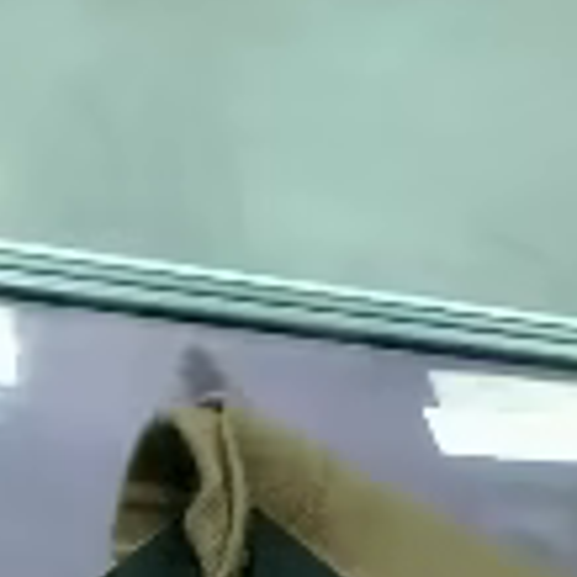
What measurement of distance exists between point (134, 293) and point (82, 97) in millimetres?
209

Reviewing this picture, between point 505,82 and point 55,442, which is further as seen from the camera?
point 505,82

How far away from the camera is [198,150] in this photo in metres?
1.124

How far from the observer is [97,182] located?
1083mm

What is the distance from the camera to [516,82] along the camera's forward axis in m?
1.237

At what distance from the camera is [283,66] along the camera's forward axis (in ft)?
3.863

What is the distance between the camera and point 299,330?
1043mm

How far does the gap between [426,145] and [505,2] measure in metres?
0.194

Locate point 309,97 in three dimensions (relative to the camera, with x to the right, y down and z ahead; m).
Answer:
(0.019, -0.175, 1.176)

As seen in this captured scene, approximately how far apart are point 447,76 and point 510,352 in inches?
11.34

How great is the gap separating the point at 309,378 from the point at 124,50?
1.182 ft

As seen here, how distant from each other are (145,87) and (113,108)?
0.122 ft

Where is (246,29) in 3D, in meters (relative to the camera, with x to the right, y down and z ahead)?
(-0.040, -0.241, 1.191)

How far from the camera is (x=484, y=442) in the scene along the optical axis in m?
1.002

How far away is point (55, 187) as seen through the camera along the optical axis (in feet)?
3.508

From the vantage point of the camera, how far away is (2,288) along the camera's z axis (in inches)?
38.89

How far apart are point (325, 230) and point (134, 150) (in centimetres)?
18.1

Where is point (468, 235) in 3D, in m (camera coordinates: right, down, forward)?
(0.164, -0.048, 1.177)

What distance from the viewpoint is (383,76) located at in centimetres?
120.3
